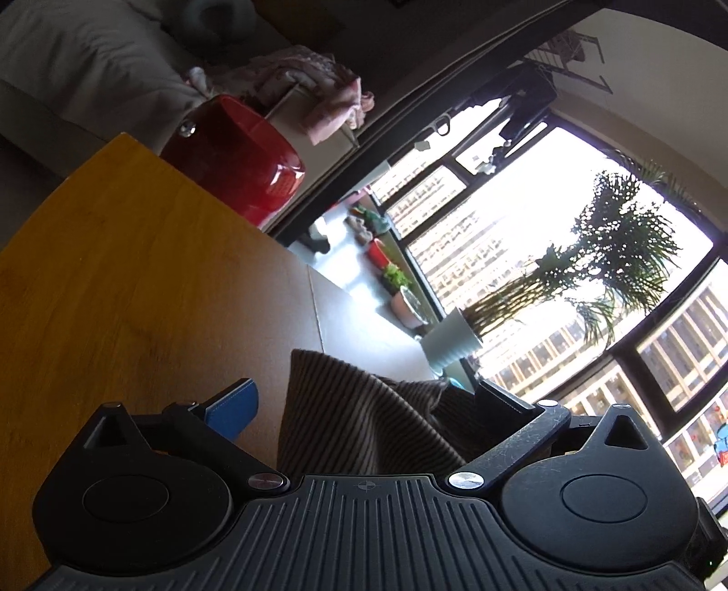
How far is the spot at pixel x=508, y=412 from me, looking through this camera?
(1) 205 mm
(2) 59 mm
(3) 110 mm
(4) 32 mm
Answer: 3
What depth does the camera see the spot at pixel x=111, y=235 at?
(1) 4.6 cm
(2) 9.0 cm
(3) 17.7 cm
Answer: 3
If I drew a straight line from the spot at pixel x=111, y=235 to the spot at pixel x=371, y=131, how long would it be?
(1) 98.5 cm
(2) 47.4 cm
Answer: 1
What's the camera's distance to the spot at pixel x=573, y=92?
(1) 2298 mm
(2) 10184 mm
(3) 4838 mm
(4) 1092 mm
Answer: 1
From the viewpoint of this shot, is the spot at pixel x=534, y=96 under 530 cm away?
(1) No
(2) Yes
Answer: 2
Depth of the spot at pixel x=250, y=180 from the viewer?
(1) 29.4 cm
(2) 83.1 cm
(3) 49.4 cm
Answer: 3
